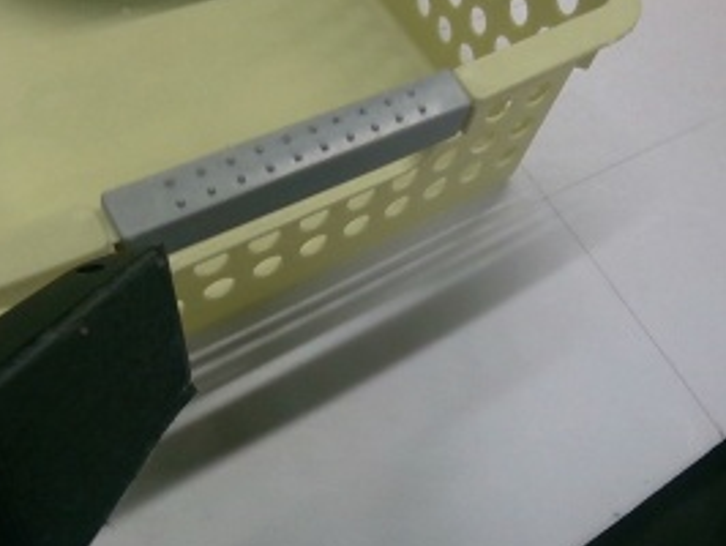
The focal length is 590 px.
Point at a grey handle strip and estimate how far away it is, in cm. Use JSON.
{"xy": [287, 156], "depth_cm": 11.4}
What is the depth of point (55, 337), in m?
0.061
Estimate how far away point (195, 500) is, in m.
0.163
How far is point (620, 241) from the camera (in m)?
0.222
